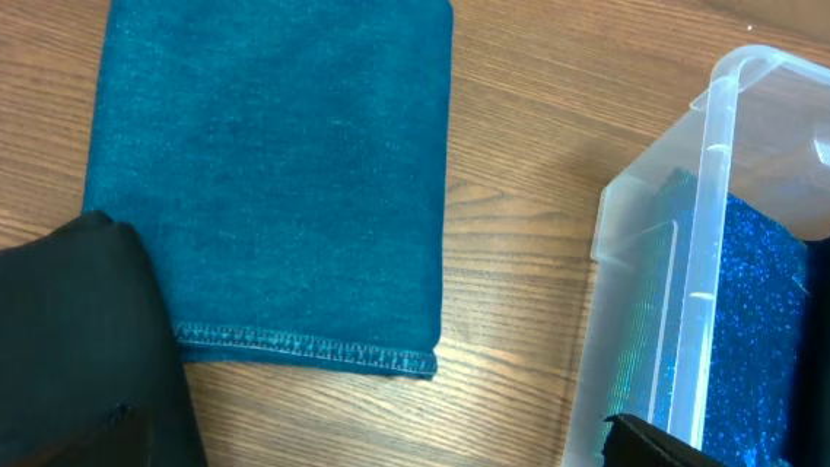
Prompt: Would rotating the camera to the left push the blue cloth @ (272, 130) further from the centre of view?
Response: no

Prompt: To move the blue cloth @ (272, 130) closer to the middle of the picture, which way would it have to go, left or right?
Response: right

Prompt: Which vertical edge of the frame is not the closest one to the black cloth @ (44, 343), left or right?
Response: right

